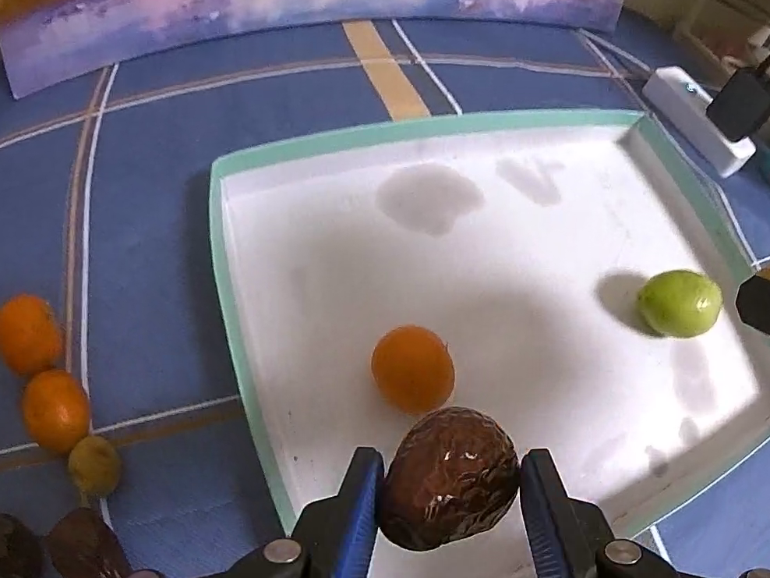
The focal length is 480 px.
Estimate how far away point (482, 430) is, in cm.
11.3
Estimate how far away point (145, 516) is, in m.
0.163
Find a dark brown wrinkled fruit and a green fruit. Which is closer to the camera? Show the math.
Dark brown wrinkled fruit: at (453, 476), depth ≈ 10.4 cm
Green fruit: at (682, 304), depth ≈ 22.9 cm
Comparison: 10.4 < 22.9
Closer: dark brown wrinkled fruit
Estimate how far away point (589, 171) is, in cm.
30.0
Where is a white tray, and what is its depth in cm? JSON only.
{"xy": [513, 234], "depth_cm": 26.1}
